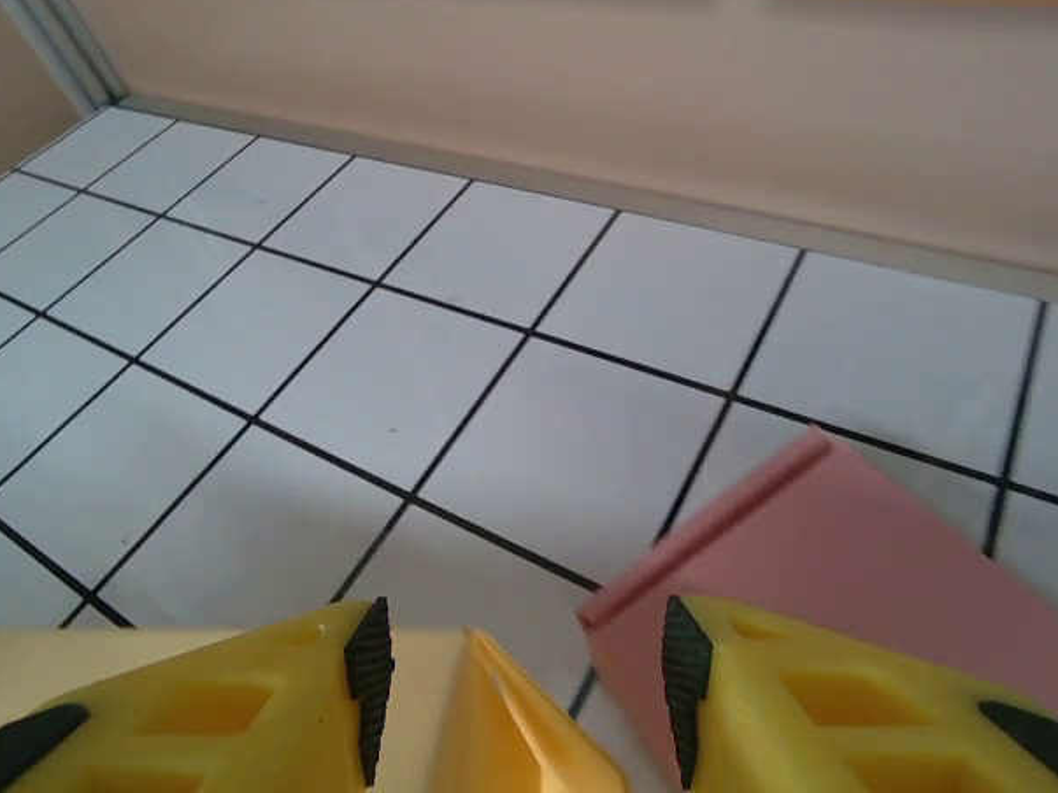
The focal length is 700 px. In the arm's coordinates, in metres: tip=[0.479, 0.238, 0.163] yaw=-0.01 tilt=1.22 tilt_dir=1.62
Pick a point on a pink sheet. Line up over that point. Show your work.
Pink sheet: at (829, 557)
Spot straight below the gripper: below the image
Error right in the image ≈ 0.071 m
Error up in the image ≈ 0.060 m
Image right, in the arm's axes = (cos(yaw), sin(yaw)) = (cos(-0.01), sin(-0.01)) = (1.000, -0.010)
Image up, in the arm's axes = (-sin(yaw), cos(yaw)) = (0.010, 1.000)
Move = error right × image right + error up × image up = 0.071 × (1.000, -0.010) + 0.060 × (0.010, 1.000) = (0.072, 0.059) m
Goal = tip + move = (0.479, 0.238) + (0.072, 0.059) = (0.551, 0.297) m
Length of the move = √(0.072² + 0.059²) = 0.093 m
Lined up already (within 0.02 m)? 0.093 ≥ 0.02, so no
